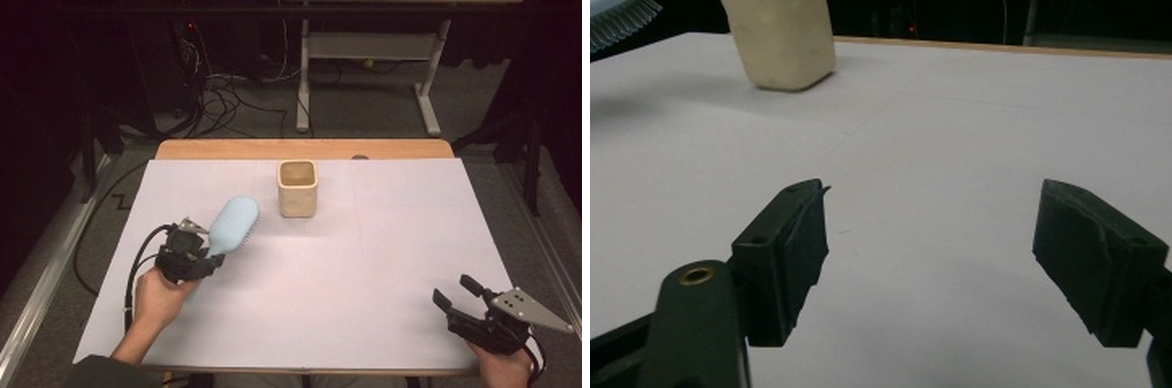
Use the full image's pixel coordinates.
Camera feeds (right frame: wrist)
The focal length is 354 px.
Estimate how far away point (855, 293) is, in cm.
16.3
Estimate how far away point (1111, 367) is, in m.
0.130
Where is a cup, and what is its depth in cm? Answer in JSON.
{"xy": [780, 41], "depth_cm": 33.0}
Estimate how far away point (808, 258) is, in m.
0.086
